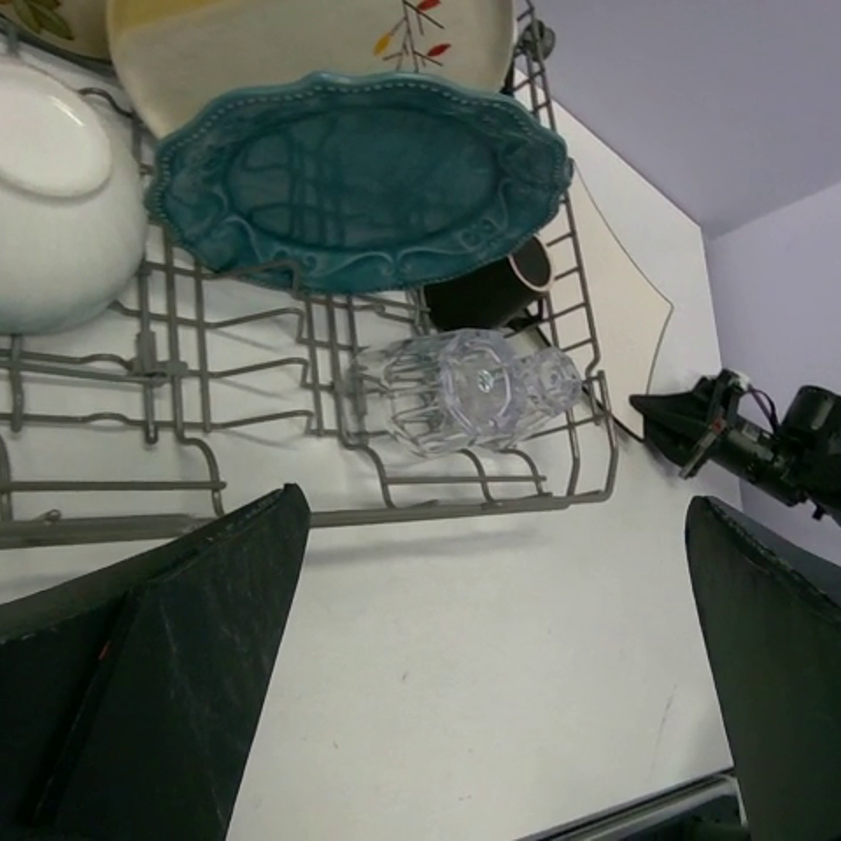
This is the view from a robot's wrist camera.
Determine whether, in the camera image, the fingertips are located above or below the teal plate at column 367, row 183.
below
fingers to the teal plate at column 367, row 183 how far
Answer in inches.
10.3 in
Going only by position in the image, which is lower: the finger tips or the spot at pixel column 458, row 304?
the finger tips
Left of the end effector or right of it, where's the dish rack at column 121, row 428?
left
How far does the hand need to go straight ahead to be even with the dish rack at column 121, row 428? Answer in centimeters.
12.8 cm
